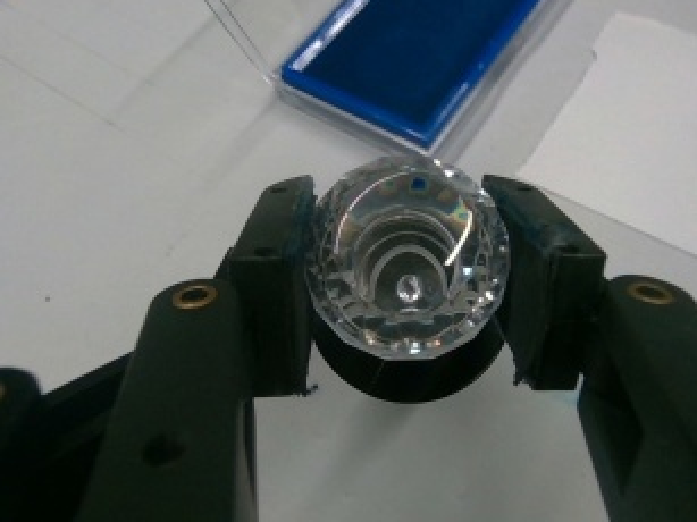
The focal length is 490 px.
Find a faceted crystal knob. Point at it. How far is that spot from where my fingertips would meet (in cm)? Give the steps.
Where the fingertips would meet: pixel (394, 228), depth ≈ 10.8 cm
Faceted crystal knob: pixel (407, 266), depth ≈ 9.5 cm
Ahead = object depth - fingertip depth = 9.5 - 10.8 = -1.3 cm
Right of the fingertips ≈ 0.2 cm
Down from the fingertips ≈ 0.8 cm
Distance = √(ahead² + right² + down²) = √((-1.3)² + 0.2² + 0.8²) = 1.5 cm
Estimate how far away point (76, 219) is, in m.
0.227
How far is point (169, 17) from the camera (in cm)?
28.1
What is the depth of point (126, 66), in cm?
26.7
